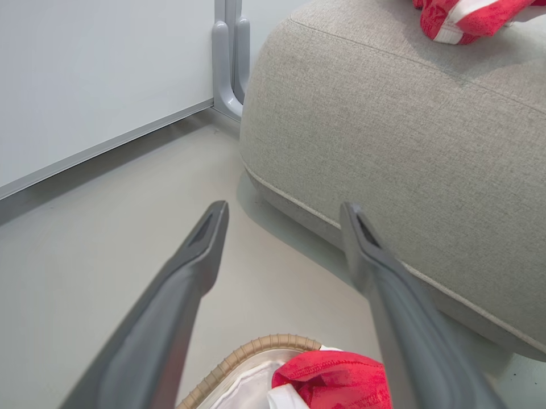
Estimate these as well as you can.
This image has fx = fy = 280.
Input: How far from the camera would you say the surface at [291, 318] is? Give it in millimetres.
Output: I'd say 393 millimetres.
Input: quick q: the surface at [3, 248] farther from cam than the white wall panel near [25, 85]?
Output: Yes.
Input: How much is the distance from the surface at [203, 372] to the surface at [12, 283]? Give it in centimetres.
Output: Just about 28.8 centimetres.
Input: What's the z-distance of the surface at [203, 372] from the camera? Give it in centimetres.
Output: About 33.2 centimetres from the camera.
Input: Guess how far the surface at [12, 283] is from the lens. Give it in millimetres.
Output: I'd estimate 365 millimetres.
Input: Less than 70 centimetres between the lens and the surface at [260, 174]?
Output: Yes.
